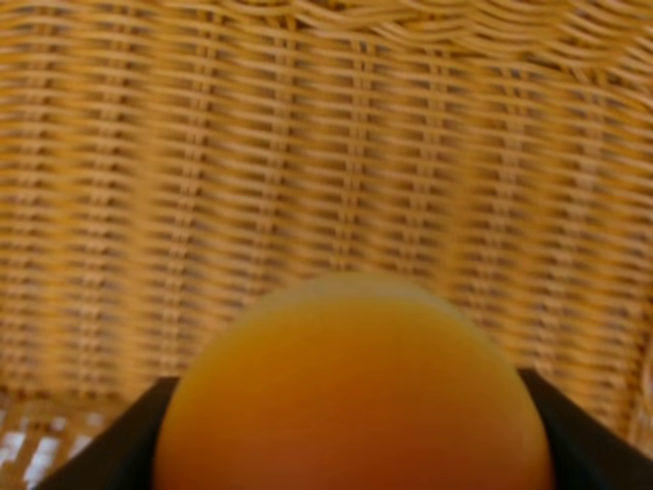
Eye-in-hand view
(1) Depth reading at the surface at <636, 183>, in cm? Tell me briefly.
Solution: 21.5 centimeters or so.
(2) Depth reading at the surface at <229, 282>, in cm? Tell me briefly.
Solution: 21.4 centimeters or so.
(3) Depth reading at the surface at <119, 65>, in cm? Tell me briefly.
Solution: 20.4 centimeters or so.
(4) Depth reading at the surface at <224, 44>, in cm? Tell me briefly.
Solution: 20.0 centimeters or so.
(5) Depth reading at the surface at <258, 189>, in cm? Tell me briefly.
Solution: 21.1 centimeters or so.
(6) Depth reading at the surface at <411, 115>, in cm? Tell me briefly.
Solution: 21.1 centimeters or so.
